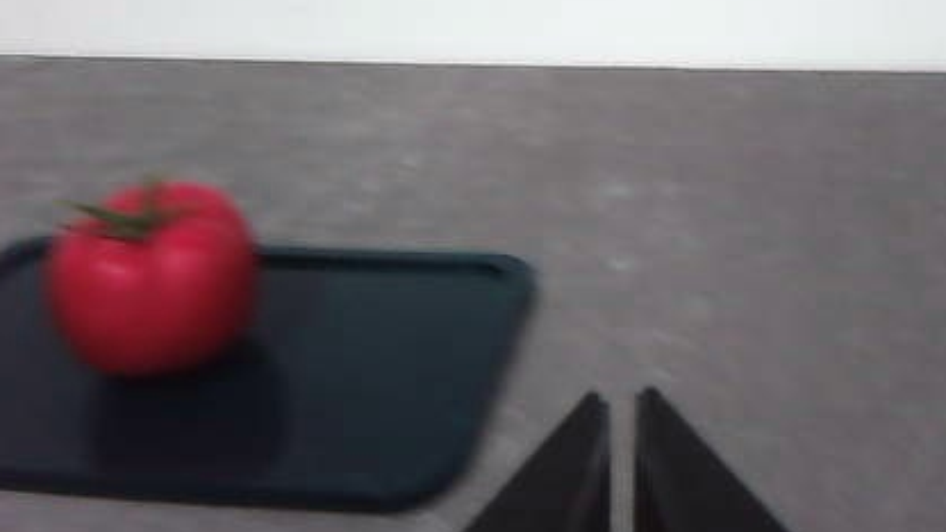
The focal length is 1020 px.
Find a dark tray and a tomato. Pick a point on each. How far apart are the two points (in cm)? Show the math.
Dark tray: pixel (358, 387), depth ≈ 40.7 cm
Tomato: pixel (151, 273), depth ≈ 38.5 cm
Offset across the image ≈ 8.6 cm
Depth offset = 40.7 - 38.5 = 2.2 cm
Straight-line distance = √(offset across the image² + depth offset²) = √(8.6² + 2.2²) = 8.9 cm
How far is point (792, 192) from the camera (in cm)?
56.1
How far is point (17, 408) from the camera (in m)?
0.401
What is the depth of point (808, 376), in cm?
41.4
